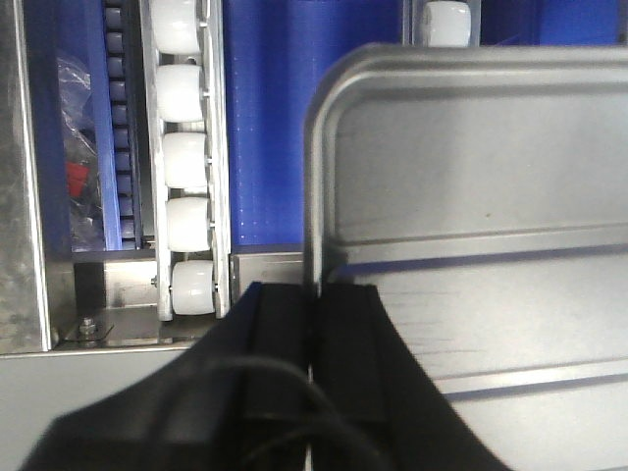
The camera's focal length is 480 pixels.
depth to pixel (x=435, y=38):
269 mm.
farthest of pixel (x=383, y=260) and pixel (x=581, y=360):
Pixel (x=581, y=360).
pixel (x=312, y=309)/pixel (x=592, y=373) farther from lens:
Pixel (x=592, y=373).
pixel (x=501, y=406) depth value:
141 mm.
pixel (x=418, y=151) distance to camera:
117 mm.
